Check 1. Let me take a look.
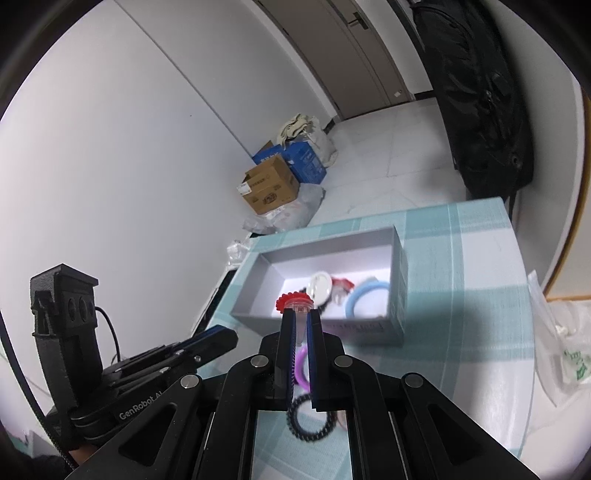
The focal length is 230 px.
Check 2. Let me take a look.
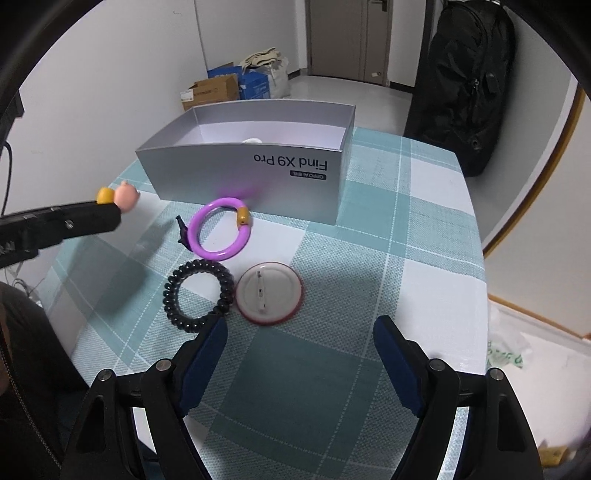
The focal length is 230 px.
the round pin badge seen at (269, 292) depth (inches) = 5
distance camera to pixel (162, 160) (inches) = 6
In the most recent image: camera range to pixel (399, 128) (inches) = 45
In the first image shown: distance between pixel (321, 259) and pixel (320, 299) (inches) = 2
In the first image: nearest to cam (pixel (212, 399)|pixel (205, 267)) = pixel (212, 399)
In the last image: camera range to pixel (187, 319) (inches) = 5
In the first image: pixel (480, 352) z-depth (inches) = 5
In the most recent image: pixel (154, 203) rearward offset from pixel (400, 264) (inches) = 2
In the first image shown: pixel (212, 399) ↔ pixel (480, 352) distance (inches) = 8
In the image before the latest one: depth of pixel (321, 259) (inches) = 11
